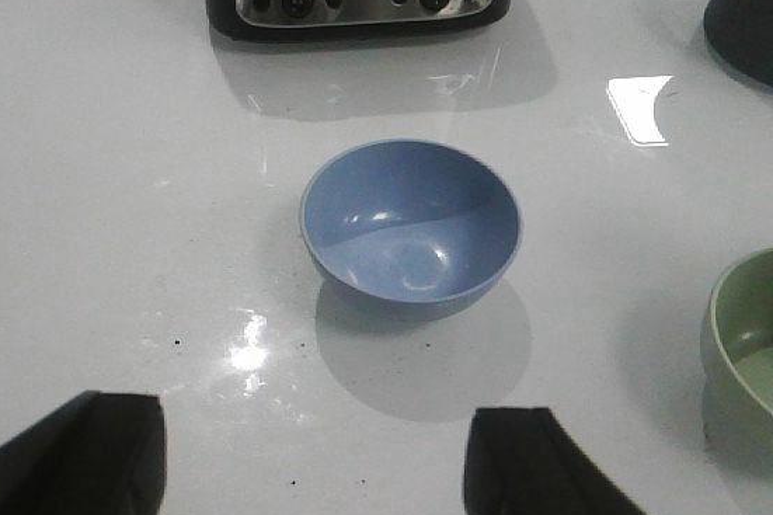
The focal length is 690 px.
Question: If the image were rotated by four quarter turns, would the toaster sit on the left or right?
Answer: left

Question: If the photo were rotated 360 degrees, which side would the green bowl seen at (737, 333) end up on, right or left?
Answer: right

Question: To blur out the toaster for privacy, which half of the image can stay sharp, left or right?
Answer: right

